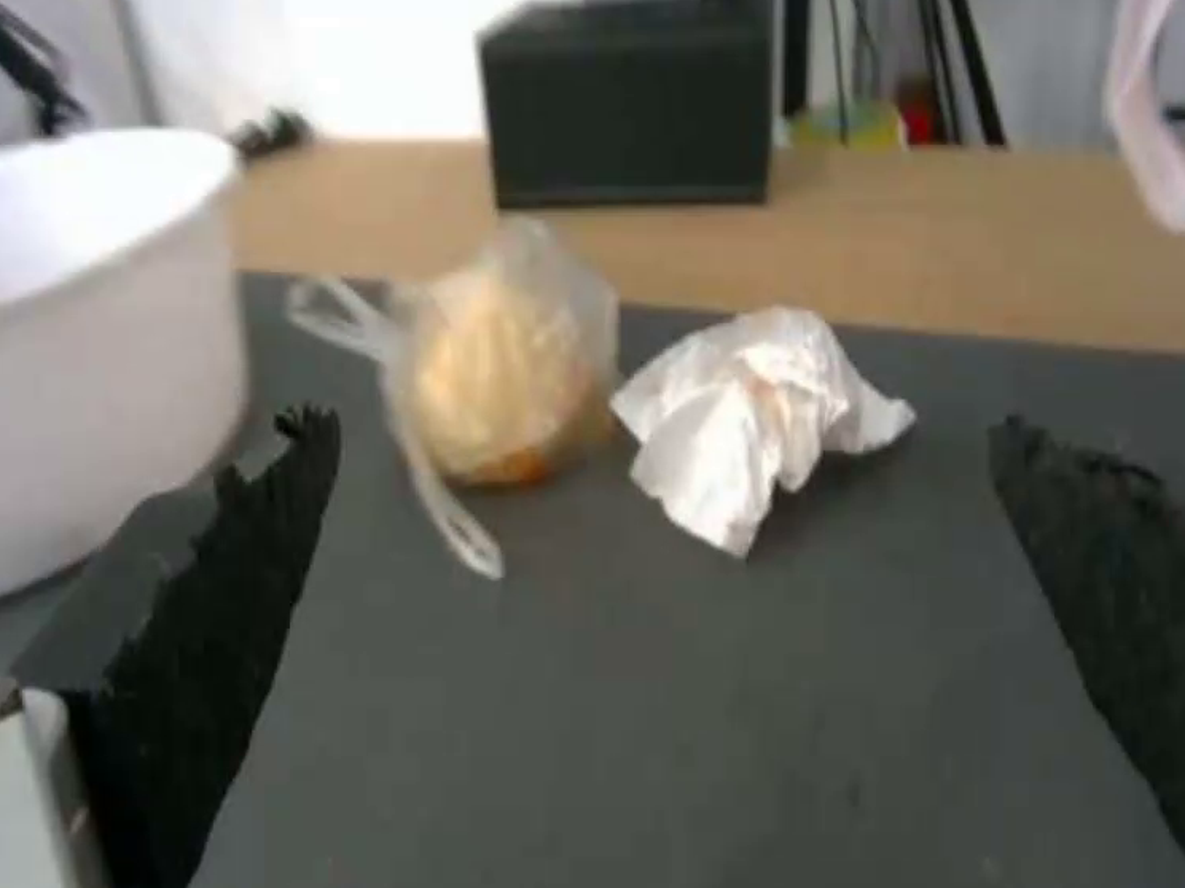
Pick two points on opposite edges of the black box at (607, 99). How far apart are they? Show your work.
Real span ≈ 20.0 cm
Edge pixels: (486, 103), (772, 95)
Span in the image = √((772 - 486)² + (103 - 95)²) = 286 px
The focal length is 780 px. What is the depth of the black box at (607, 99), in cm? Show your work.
Distance from the camera = focal length × real span / span in the image = 780 × 20.0 / 286 = 54.5 cm
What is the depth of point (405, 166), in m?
0.71
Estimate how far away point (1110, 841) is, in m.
0.20
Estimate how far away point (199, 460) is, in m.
0.35
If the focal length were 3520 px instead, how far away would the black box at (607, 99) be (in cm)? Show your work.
Distance from the camera = focal length × real span / span in the image = 3520 × 20.0 / 286 = 246.2 cm
